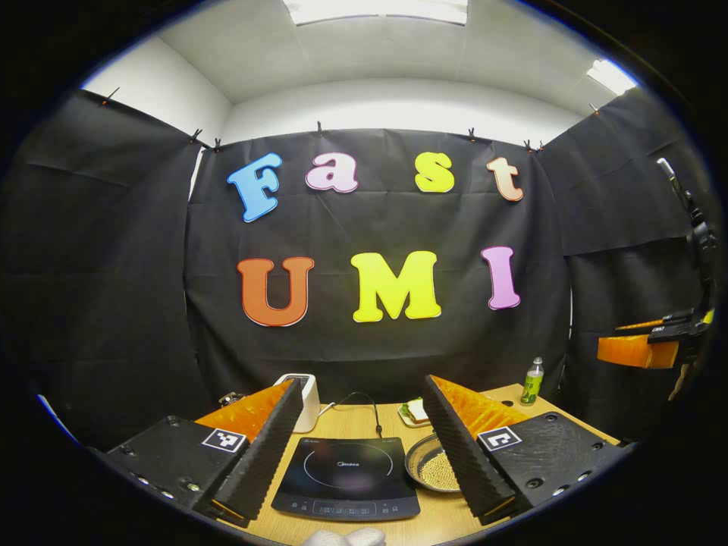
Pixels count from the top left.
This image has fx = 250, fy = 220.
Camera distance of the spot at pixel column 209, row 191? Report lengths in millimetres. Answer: 917
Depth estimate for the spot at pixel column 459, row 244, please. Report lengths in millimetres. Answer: 925
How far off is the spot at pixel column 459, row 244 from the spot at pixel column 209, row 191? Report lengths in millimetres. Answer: 1162
